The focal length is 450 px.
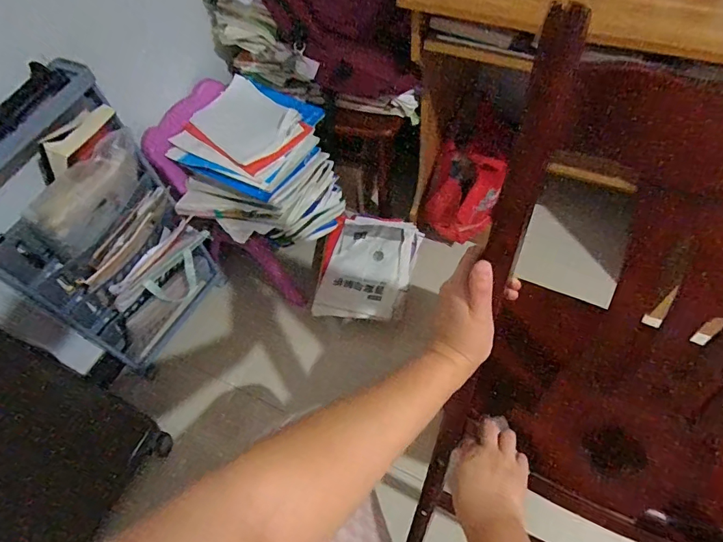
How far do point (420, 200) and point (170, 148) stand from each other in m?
0.660

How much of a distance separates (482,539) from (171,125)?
1073 millimetres

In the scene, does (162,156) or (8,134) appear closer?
(8,134)

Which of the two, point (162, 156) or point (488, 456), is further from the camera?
point (162, 156)

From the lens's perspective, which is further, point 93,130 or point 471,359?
point 93,130

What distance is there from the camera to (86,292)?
987 mm

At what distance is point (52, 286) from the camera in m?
0.940

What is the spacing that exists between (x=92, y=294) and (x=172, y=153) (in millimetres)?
368

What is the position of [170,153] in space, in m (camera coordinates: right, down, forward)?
(-0.452, -0.279, 1.074)

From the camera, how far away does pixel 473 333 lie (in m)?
0.422

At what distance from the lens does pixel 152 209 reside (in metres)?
0.931

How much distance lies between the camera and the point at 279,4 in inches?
37.21

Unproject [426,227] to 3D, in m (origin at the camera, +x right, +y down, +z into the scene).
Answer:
(0.190, -0.128, 1.320)

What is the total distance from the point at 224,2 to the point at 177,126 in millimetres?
305

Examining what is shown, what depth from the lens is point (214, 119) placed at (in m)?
1.123

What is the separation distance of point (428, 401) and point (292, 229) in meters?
0.722

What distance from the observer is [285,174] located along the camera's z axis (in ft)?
3.356

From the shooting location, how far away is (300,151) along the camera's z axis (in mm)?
1035

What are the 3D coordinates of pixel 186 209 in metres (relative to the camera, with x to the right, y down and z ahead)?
(-0.441, -0.155, 1.141)

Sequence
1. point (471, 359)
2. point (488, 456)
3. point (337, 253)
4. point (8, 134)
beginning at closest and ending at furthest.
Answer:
point (471, 359) → point (488, 456) → point (8, 134) → point (337, 253)

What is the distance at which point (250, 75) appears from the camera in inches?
44.61

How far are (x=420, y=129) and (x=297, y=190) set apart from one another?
0.347 m

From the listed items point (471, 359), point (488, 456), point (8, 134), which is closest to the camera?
point (471, 359)
